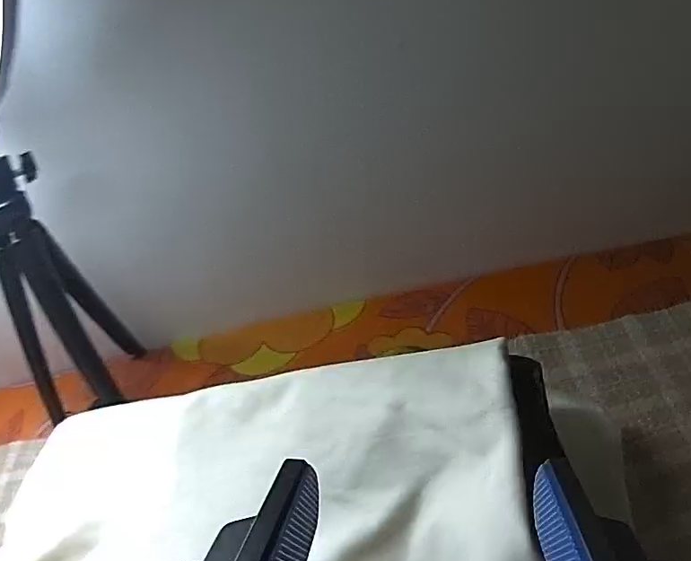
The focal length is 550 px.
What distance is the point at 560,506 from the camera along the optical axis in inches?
3.53

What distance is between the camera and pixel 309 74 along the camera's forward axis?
1.045 ft

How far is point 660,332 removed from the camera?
1.032 feet

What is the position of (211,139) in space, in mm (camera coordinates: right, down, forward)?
(-87, -90, 338)

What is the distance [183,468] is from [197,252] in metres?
0.209

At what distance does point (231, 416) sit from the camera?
21.8cm

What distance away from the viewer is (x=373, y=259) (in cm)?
39.9

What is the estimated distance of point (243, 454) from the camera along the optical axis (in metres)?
0.202

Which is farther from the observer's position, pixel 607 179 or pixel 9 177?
pixel 607 179

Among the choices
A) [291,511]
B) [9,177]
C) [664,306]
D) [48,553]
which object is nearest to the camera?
[291,511]

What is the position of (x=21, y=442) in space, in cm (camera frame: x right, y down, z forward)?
(-26.9, 12.2, 38.0)

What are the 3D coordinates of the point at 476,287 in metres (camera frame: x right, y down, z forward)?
(0.096, 0.005, 0.402)

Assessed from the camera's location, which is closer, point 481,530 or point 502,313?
point 481,530

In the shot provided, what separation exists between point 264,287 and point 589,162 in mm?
251

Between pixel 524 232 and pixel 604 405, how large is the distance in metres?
0.150

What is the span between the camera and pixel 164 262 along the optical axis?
388 mm

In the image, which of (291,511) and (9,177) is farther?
(9,177)

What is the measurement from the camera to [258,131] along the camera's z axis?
337 mm

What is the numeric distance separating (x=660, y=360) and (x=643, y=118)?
6.66 inches

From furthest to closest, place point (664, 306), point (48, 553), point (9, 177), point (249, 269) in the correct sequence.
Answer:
point (249, 269)
point (664, 306)
point (9, 177)
point (48, 553)

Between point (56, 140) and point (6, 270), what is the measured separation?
0.295 ft

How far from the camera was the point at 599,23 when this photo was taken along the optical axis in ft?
0.974

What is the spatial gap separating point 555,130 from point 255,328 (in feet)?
0.866
